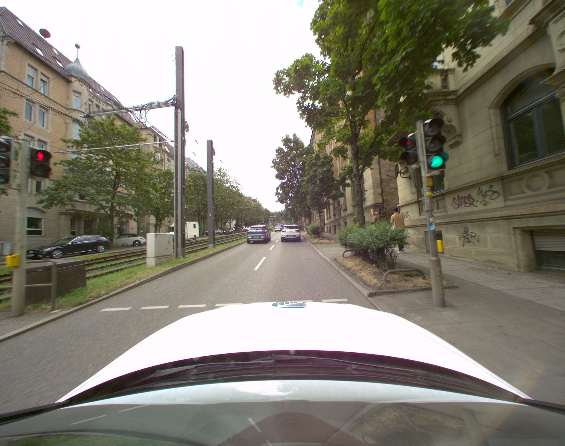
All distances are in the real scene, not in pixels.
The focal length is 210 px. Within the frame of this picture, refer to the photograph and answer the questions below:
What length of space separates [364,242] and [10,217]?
28010mm

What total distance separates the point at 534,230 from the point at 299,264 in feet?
20.7

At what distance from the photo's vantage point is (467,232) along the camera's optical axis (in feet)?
20.5

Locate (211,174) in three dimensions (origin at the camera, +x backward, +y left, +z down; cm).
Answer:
(-1383, 489, -304)

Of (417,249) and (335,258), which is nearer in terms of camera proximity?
(335,258)

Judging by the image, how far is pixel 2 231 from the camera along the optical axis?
1711cm

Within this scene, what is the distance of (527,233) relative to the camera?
4.95m

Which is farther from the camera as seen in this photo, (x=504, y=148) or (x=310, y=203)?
(x=310, y=203)

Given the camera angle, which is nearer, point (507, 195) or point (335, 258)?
point (507, 195)

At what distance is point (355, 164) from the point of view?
697 centimetres

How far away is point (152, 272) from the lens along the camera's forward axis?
21.5 feet

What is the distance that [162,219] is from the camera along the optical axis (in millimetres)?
28026

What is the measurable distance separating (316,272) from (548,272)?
522 cm

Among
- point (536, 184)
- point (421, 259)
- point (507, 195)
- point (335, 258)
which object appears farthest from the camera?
point (335, 258)

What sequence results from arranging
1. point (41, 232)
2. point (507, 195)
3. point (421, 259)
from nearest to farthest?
point (507, 195) → point (421, 259) → point (41, 232)

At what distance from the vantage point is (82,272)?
476cm

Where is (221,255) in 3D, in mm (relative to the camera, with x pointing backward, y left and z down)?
(-11226, 3429, 1783)

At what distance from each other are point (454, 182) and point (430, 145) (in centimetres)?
437

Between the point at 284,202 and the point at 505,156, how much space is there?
21.0 m

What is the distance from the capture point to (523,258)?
16.1 feet

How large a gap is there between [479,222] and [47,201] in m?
28.0

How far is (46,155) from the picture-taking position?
420 centimetres

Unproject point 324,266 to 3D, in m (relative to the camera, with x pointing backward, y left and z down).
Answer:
(-7.63, -1.36, 1.59)
